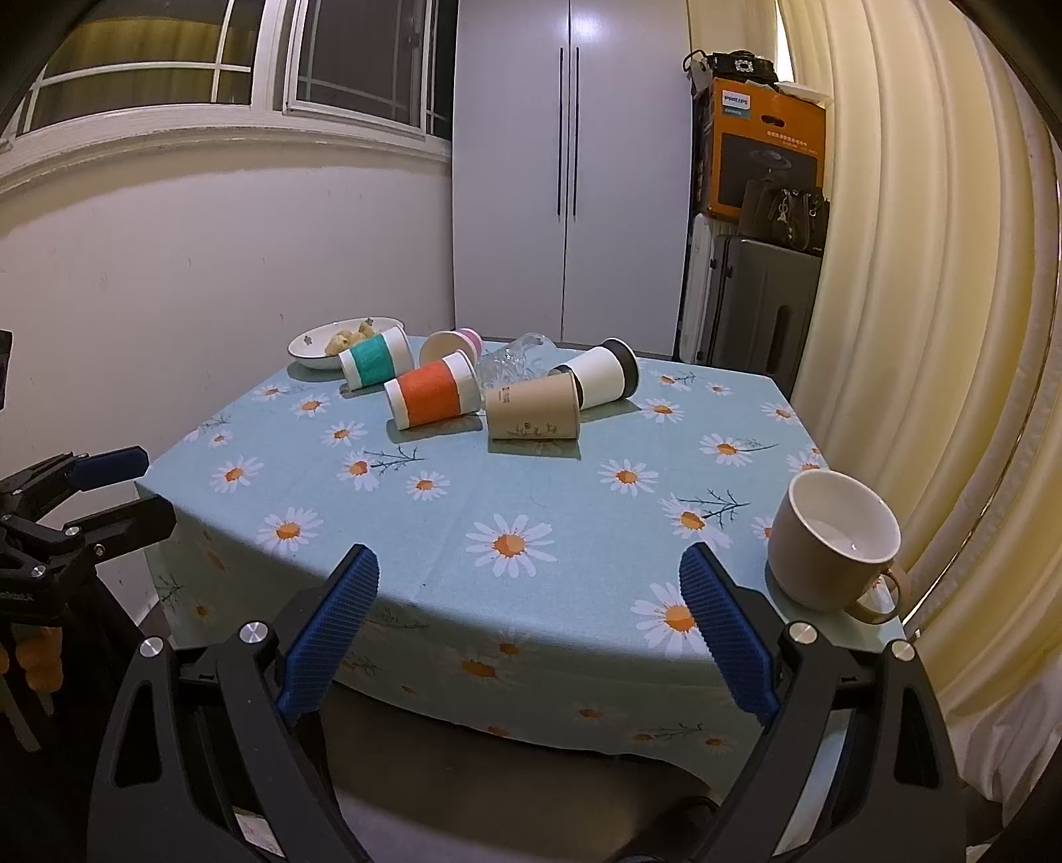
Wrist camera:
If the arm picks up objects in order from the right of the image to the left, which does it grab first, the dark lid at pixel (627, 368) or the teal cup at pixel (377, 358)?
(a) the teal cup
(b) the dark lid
(b)
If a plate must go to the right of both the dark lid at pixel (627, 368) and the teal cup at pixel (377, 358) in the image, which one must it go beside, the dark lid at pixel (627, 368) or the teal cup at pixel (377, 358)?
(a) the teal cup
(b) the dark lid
(b)
